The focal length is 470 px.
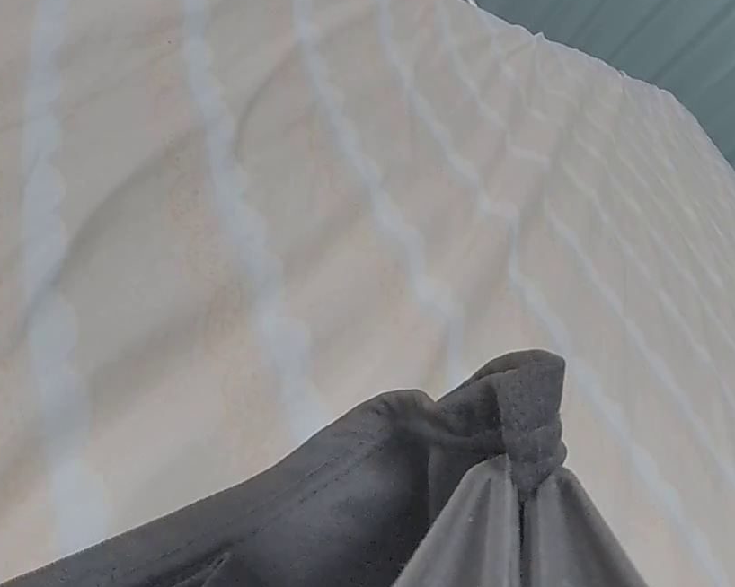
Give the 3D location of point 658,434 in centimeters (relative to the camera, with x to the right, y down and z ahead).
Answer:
(15.8, 8.6, 22.5)

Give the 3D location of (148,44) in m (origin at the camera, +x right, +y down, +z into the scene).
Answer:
(-0.109, -0.110, 0.200)

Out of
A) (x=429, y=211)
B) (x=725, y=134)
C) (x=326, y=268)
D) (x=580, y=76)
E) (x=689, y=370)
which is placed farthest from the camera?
(x=725, y=134)

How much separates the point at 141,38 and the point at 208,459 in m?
0.184

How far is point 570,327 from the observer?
24.0 cm

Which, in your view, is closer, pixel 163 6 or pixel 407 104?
pixel 163 6

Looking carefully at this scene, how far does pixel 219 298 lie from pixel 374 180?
10.2 cm

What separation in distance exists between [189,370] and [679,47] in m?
1.616

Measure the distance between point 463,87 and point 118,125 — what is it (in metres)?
0.240

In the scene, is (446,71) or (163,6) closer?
(163,6)

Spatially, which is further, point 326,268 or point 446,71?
point 446,71

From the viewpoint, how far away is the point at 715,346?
313 millimetres

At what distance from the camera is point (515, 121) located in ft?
1.101

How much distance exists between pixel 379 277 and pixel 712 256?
1.425 feet

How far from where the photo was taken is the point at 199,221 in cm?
17.7

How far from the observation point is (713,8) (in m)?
0.989

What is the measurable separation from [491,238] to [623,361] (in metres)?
0.109

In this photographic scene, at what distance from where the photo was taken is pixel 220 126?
7.94 inches

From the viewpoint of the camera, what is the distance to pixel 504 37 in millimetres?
423

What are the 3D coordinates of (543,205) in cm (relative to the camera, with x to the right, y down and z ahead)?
(11.5, -5.8, 29.0)

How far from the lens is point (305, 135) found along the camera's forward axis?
0.223m

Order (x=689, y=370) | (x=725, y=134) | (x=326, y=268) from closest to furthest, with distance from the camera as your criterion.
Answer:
1. (x=326, y=268)
2. (x=689, y=370)
3. (x=725, y=134)

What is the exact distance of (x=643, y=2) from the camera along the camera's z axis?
1173 mm
